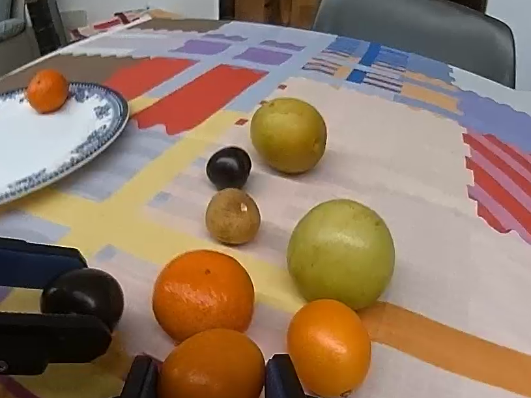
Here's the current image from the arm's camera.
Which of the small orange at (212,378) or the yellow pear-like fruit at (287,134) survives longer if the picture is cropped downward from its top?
The small orange.

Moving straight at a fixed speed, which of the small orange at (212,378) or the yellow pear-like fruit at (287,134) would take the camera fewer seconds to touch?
The small orange.

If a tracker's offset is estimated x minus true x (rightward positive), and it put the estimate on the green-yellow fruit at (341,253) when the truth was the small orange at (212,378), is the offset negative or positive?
Positive.

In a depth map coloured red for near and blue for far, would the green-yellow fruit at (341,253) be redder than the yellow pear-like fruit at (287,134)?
Yes.

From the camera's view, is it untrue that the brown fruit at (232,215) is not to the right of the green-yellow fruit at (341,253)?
No.

